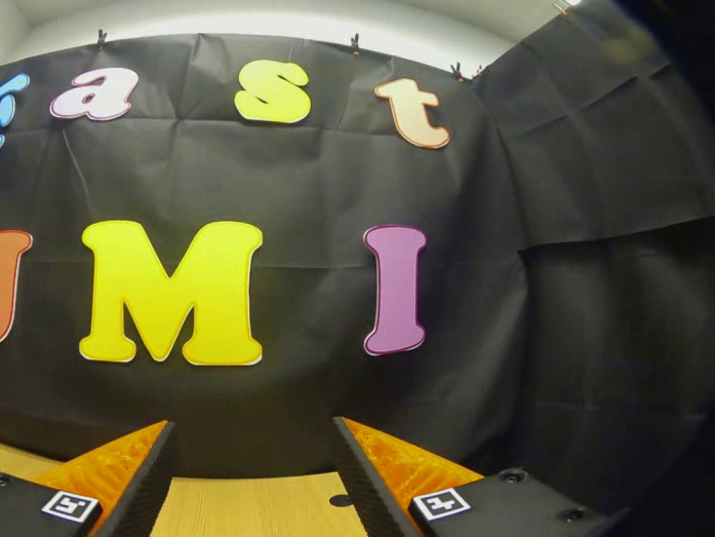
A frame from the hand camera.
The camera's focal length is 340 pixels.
From the viewpoint of this photo, the spot at pixel <334, 345> is 0.620 m away.
Out of the spot at pixel <142, 81> and the spot at pixel <243, 500>, the one further from the camera is the spot at pixel <142, 81>.
The estimated depth of the spot at pixel <284, 520> from the camera is 0.443 m.
Along the depth axis, the spot at pixel <333, 260> lies beyond the spot at pixel <234, 305> by 0.089 m.
From the viewpoint of this photo, the spot at pixel <70, 162> is 0.461 m away.
The actual distance between the spot at pixel <234, 305> and the spot at pixel <284, 520> is close to 0.499 m.
